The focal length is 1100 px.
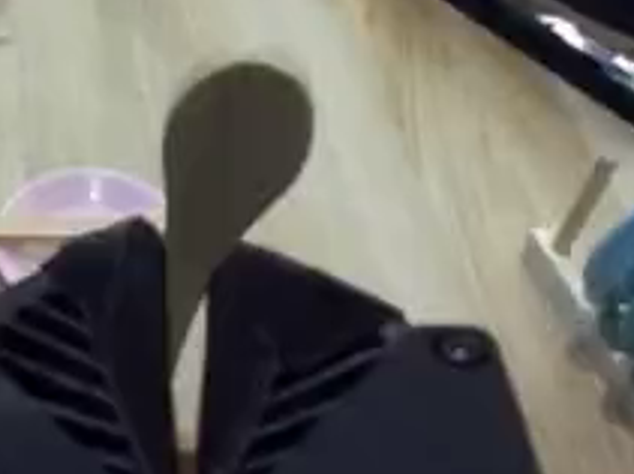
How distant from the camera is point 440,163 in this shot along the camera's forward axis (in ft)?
1.73

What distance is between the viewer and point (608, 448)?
44.0 centimetres

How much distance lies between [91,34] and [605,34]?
0.845 ft

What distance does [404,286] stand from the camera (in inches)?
18.75

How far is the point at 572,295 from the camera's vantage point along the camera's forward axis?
471mm

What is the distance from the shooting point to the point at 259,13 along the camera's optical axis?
58.3 centimetres

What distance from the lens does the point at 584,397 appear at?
45.4 centimetres

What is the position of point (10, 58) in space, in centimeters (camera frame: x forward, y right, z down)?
(53.0, -15.2, -8.9)

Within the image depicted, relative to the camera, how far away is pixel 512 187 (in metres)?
0.53

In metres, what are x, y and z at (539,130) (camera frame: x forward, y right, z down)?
(0.555, 0.107, -0.053)

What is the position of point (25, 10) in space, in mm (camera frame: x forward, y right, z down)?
(555, -152, -119)

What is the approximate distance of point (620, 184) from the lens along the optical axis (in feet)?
1.77

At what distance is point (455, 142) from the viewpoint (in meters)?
0.54
